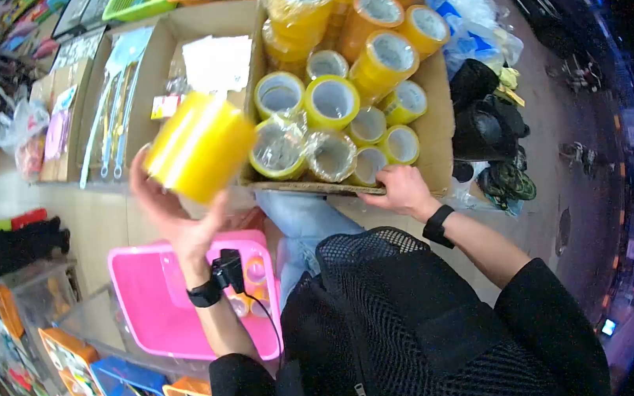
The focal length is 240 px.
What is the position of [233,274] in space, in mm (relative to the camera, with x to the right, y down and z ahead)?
(-113, 105, 308)

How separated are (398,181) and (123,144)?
1.983 feet

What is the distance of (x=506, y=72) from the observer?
1.701 ft

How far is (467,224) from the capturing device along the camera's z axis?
1.002ft

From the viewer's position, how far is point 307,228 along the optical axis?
555mm

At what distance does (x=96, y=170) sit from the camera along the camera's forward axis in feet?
1.581

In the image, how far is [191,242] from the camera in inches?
9.29

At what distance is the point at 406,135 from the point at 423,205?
0.239m

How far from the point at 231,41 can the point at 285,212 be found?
1.563ft

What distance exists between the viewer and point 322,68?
1.683 feet

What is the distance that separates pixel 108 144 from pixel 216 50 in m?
0.373

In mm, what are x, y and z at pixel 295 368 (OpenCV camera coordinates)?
(-26, 249, 291)

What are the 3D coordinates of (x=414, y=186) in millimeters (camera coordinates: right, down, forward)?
(164, -20, 386)

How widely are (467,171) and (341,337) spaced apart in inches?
21.81

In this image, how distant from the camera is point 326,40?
0.528 meters

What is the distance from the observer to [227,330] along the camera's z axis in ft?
0.980

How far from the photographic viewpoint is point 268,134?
0.356 m
